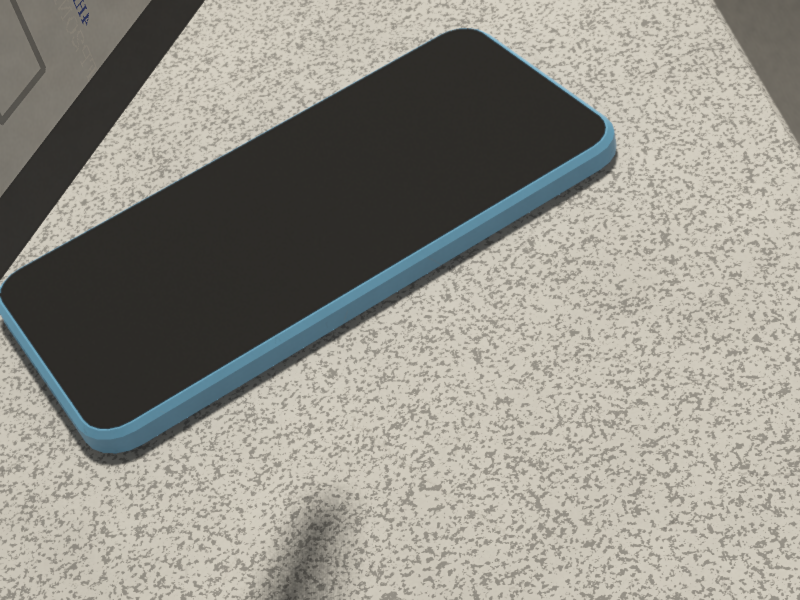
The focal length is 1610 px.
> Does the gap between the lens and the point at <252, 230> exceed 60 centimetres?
No.
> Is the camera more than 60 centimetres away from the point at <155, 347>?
No.
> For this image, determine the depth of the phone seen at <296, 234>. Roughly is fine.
41 centimetres.
